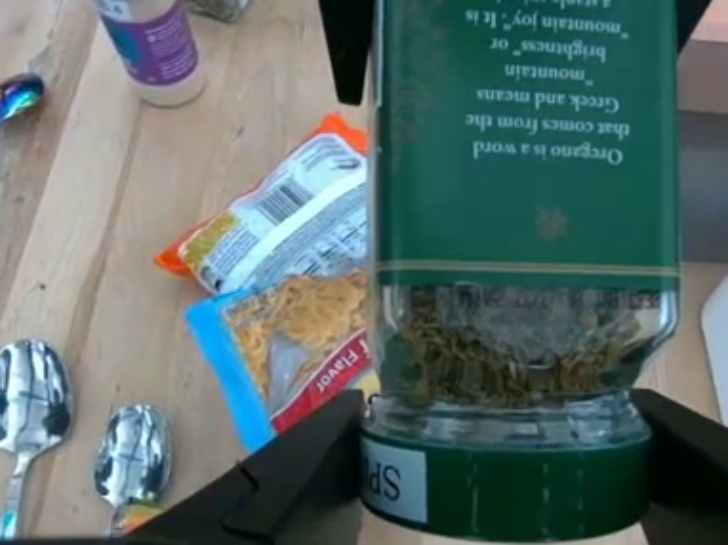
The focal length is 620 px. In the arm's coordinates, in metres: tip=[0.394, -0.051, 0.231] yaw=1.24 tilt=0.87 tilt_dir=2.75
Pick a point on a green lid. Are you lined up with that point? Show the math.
Green lid: pixel (517, 494)
Where the gripper would land if lowered straight down: (493, 414)
Gap right in the picture: about -0.002 m
Gap up in the picture: about -0.020 m
Picture right, in the arm's axes = (cos(yaw), sin(yaw)) = (cos(1.24), sin(1.24)) = (0.325, 0.946)
Picture up, in the arm's axes = (-sin(yaw), cos(yaw)) = (-0.946, 0.325)
Move = gap right * picture right + gap up * picture up = -0.002 * (0.325, 0.946) + (-0.020) * (-0.946, 0.325) = (0.018, -0.008) m
Goal = tip + move = (0.394, -0.051) + (0.018, -0.008) = (0.412, -0.059) m
Distance to move = sqrt(0.018^2 + (-0.008)^2) = 0.01970 m
Lined up (within 0.02 m)? 0.01970 < 0.02, so yes
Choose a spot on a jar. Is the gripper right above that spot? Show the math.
Jar: pixel (526, 235)
Where the gripper would land if lowered straight down: (493, 414)
Gap right in the picture: about -0.001 m
Gap up in the picture: about 0.010 m
Picture right, in the arm's axes = (cos(yaw), sin(yaw)) = (cos(1.24), sin(1.24)) = (0.325, 0.946)
Picture up, in the arm's axes = (-sin(yaw), cos(yaw)) = (-0.946, 0.325)
Move = gap right * picture right + gap up * picture up = -0.001 * (0.325, 0.946) + 0.010 * (-0.946, 0.325) = (-0.010, 0.002) m
Goal = tip + move = (0.394, -0.051) + (-0.010, 0.002) = (0.384, -0.049) m
Distance to move = sqrt((-0.010)^2 + 0.002^2) = 0.010 m
Lined up (within 0.02 m)? 0.010 < 0.02, so yes
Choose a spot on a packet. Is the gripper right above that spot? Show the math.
Packet: pixel (281, 334)
Where the gripper would land if lowered straight down: (493, 414)
Gap right in the picture: about -0.070 m
Gap up in the picture: about 0.093 m
Picture right, in the arm's axes = (cos(yaw), sin(yaw)) = (cos(1.24), sin(1.24)) = (0.325, 0.946)
Picture up, in the arm's axes = (-sin(yaw), cos(yaw)) = (-0.946, 0.325)
Move = gap right * picture right + gap up * picture up = -0.070 * (0.325, 0.946) + 0.093 * (-0.946, 0.325) = (-0.111, -0.036) m
Goal = tip + move = (0.394, -0.051) + (-0.111, -0.036) = (0.283, -0.087) m
Distance to move = sqrt((-0.111)^2 + (-0.036)^2) = 0.117 m
Lined up (within 0.02 m)? 0.117 >= 0.02, so no
